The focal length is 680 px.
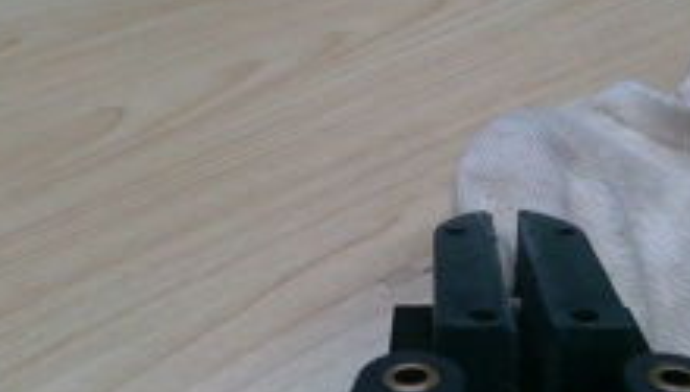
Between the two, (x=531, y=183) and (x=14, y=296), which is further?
(x=14, y=296)

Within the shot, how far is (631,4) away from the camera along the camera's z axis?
27.9 centimetres

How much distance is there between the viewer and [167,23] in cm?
28.1

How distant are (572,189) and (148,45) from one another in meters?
0.20

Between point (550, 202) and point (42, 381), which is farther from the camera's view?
point (42, 381)

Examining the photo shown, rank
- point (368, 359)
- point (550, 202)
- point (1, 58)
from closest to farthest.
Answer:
point (550, 202), point (368, 359), point (1, 58)

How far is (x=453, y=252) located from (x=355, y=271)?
0.10 metres

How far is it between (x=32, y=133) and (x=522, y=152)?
0.18 meters

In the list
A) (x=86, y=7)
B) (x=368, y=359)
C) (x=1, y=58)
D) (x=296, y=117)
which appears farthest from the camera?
(x=86, y=7)

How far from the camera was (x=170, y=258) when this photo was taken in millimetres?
192

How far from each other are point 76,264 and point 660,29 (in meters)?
0.23

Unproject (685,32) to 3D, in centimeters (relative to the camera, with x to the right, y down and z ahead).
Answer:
(13.8, -6.6, 26.3)

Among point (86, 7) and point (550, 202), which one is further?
point (86, 7)

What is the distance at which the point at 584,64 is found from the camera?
249 mm

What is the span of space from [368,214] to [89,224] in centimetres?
7.9

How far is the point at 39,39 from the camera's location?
0.28 metres

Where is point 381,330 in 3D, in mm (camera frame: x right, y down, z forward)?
(10, 34, 171)

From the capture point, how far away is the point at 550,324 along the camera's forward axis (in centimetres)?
7.1

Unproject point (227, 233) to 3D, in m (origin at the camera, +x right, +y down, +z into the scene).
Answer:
(-0.032, 0.011, 0.197)

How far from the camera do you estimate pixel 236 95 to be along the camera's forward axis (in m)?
0.24

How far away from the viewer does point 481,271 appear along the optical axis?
0.262 feet

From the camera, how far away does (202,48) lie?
0.27 metres
